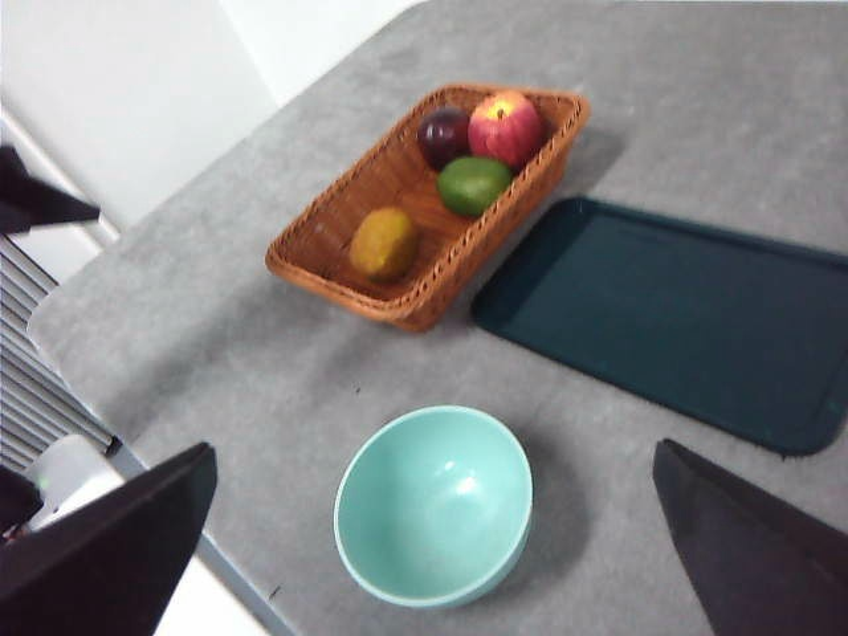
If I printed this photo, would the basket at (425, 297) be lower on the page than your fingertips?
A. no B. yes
A
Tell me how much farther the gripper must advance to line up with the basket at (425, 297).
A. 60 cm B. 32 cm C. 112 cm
B
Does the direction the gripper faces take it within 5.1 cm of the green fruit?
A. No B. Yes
B
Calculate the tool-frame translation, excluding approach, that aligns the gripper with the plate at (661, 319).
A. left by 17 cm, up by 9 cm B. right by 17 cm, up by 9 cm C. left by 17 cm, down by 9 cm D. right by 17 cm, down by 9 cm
D
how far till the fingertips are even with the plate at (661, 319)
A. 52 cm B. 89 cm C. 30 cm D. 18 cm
C
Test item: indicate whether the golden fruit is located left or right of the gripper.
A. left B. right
A
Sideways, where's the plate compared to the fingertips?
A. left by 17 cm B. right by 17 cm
B
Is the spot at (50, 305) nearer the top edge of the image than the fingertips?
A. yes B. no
A
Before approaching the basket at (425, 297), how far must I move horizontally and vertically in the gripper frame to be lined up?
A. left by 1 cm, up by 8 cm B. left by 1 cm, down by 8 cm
B
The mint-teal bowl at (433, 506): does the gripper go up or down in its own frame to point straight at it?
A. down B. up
A
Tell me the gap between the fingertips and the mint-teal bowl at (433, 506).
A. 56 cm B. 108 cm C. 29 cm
C
